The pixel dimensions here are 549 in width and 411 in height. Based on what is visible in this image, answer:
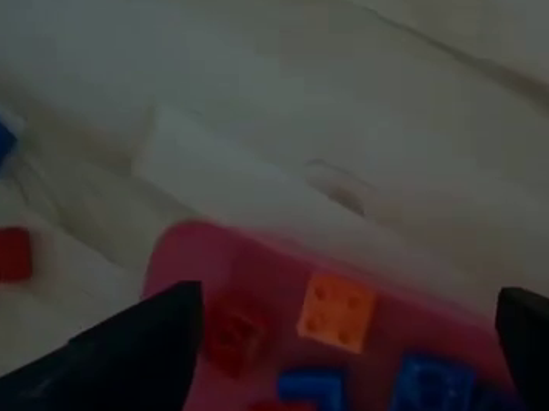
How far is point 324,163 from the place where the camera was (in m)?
0.26

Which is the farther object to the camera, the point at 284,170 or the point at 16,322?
the point at 16,322

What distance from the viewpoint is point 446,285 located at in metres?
0.23

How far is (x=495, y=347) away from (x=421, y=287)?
43 mm

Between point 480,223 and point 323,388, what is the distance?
0.353 ft

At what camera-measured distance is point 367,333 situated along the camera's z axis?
0.25 metres

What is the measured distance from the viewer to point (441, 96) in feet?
0.78

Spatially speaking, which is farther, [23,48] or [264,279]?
[23,48]

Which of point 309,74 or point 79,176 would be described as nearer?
point 309,74

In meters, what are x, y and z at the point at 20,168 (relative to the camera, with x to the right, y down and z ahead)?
(-0.154, -0.022, 0.315)

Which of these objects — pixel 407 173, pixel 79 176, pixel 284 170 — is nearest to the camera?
pixel 407 173

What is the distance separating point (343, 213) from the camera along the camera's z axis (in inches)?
9.92

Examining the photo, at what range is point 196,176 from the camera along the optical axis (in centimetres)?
27.8

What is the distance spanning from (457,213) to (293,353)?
10.9 centimetres

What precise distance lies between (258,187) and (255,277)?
0.05 meters

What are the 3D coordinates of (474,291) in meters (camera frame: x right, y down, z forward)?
(0.095, 0.041, 0.231)

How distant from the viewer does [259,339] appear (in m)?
0.25

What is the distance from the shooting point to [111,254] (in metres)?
0.29

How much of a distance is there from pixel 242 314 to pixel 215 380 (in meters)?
0.05

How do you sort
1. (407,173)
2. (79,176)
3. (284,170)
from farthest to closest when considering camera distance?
(79,176) → (284,170) → (407,173)

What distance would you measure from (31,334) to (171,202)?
0.12m

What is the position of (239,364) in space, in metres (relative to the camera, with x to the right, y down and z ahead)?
(-0.017, 0.079, 0.248)

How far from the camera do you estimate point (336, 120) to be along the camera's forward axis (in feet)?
0.83
